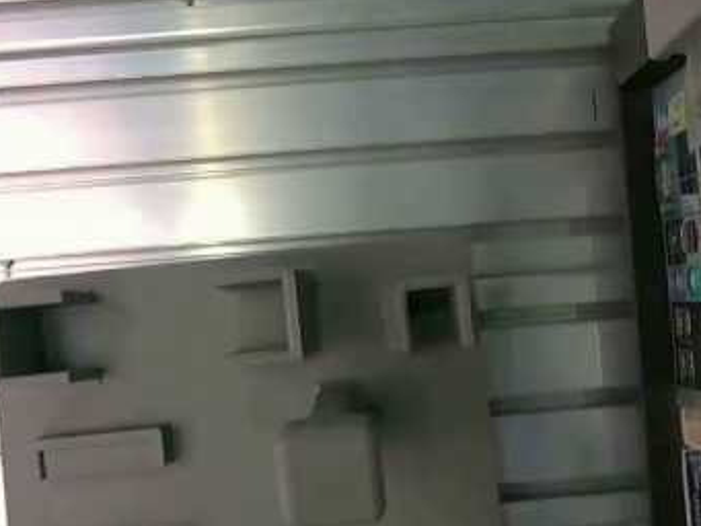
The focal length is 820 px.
Q: Quick one: depth of the spot at (251, 490) in m? Just the number.
A: 0.358
Q: What's the camera depth reading for the spot at (529, 321) in m? Just the number.
A: 0.370
Q: Quick one: depth of the spot at (399, 177) in m? Just the number.
A: 0.374
Q: Distance of the spot at (3, 72) from camera < 0.2 m? Answer yes or no.
A: no
Q: Looking at this photo, what's the depth of the spot at (231, 126) in m? Just the number.
A: 0.376
Q: the camera and the spot at (262, 352) more than 0.2 m apart? Answer yes or no.
A: yes
Q: Estimate how far from the lens the spot at (451, 479) is. [m] Just the number.
A: 0.360
Q: Let me check the distance from the spot at (251, 490) to the spot at (231, 126). [m] Just the number.
A: 0.164
